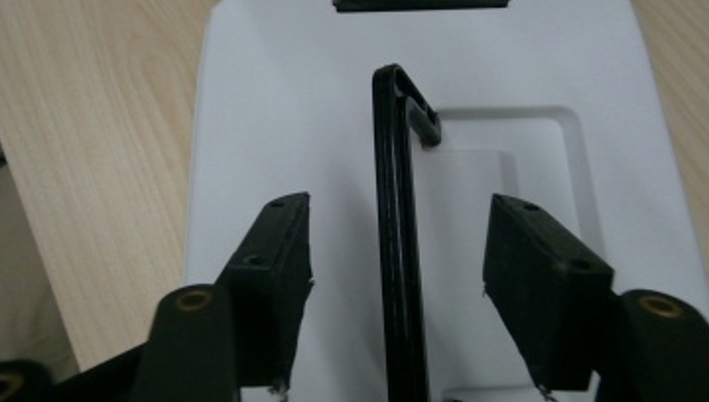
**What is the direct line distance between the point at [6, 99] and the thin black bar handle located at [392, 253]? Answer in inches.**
About 7.7 in, straight-line.

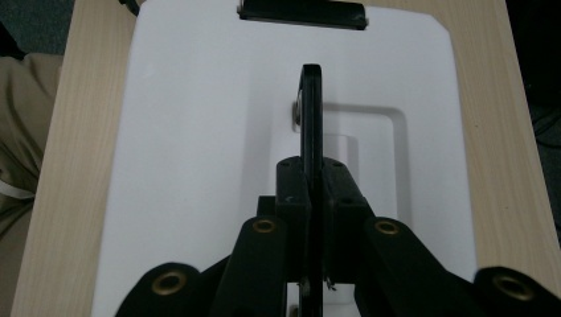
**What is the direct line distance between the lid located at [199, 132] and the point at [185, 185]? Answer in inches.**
About 1.0 in, straight-line.

